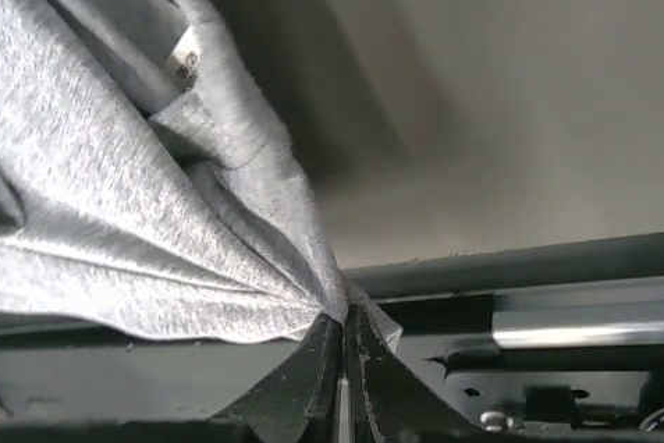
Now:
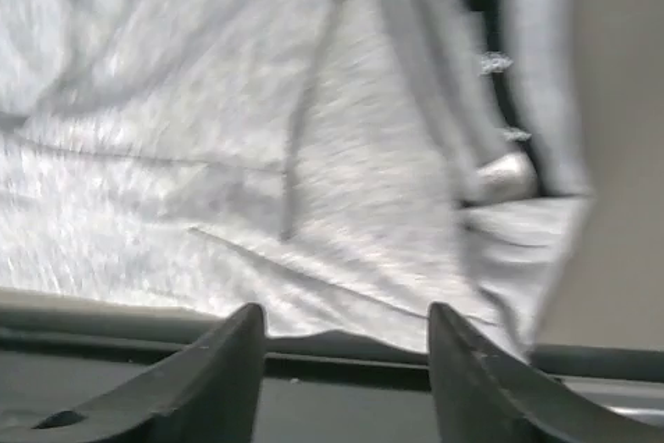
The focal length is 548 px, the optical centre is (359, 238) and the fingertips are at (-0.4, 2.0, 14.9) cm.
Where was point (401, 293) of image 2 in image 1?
[175, 261]
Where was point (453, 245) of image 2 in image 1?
[163, 172]
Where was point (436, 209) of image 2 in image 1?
[115, 135]
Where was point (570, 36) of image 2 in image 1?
out of view
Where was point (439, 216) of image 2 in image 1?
[123, 141]
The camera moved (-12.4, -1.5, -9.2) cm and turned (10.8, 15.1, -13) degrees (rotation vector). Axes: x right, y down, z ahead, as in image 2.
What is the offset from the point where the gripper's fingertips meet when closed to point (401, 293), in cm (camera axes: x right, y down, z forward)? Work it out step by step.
Match in image 1: (175, 261)
Lens distortion: small
With the camera's turn undone = (175, 261) rotated by (-10.8, -15.1, 13) degrees = (-24, 309)
Disparity in x = -24 - 401 = -425 px
Pixels from centre = -24 - 359 = -383 px
Depth = (focal length * move right - pixels from centre * move ahead) / disparity = (548 * (-12.4) - (-383) * (-9.2)) / (-425) = (-6795.2 - 3523.6) / (-425) = -10318.8 / (-425) = 24.3 cm
Right of the camera = (x - centre x) * depth / focal length = (401 - 359) * 24.3 / 548 = 1.9 cm
Down from the camera = (y - centre y) * depth / focal length = (293 - 238) * 24.3 / 548 = 2.4 cm
From the fingertips = (right, down, depth) - fingertips = (1.9, 2.4, 24.3) - (-0.4, 2.0, 14.9) = (2.3, 0.4, 9.4) cm
If I closed now, would that point be between the fingertips? no
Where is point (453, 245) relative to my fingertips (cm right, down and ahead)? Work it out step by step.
Match in image 1: (163, 172)
Lens distortion: small
With the camera's turn undone = (163, 172) rotated by (-10.8, -15.1, 13) degrees = (-5, 208)
Disparity in x = -5 - 453 = -458 px
Pixels from centre = -5 - 359 = -364 px
Depth = (focal length * move right - pixels from centre * move ahead) / disparity = (548 * (-12.4) - (-364) * (-9.2)) / (-458) = (-6795.2 - 3348.8) / (-458) = -10144 / (-458) = 22.1 cm
Right of the camera = (x - centre x) * depth / focal length = (453 - 359) * 22.1 / 548 = 3.8 cm
Down from the camera = (y - centre y) * depth / focal length = (245 - 238) * 22.1 / 548 = 0.3 cm
From the fingertips = (right, down, depth) - fingertips = (3.8, 0.3, 22.1) - (-0.4, 2.0, 14.9) = (4.2, -1.7, 7.2) cm
If I closed now, would that point be between the fingertips? no
